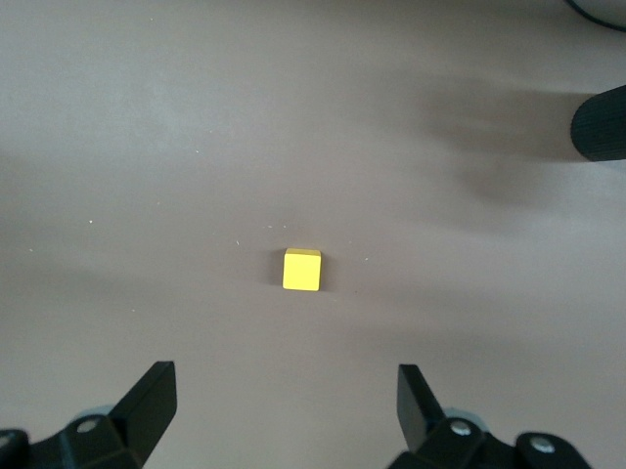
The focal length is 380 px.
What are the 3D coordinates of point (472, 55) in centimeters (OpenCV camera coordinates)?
(22.1, -25.4, 52.6)

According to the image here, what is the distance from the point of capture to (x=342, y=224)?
56.0cm

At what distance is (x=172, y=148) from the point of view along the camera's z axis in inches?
21.48

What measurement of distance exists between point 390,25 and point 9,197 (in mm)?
607

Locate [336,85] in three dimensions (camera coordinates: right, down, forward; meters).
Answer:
(0.030, -0.213, 0.533)

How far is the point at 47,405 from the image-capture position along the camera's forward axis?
0.60 metres

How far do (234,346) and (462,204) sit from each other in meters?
0.41

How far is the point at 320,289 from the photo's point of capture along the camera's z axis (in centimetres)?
57.4

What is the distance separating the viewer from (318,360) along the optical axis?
59.0 cm

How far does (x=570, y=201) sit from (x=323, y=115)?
386 mm

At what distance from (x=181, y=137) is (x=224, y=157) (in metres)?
0.07

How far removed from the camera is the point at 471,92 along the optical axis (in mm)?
533

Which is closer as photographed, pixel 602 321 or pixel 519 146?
pixel 519 146

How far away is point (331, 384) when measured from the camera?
59.5 centimetres

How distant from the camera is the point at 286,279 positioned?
516mm

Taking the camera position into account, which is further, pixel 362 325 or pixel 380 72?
pixel 362 325

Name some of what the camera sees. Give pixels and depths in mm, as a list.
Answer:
- block (302, 271): 514 mm
